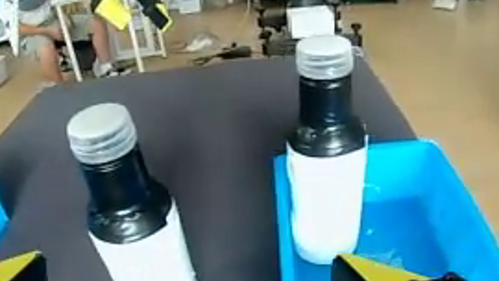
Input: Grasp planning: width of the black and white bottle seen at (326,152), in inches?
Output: roughly 2.3 inches
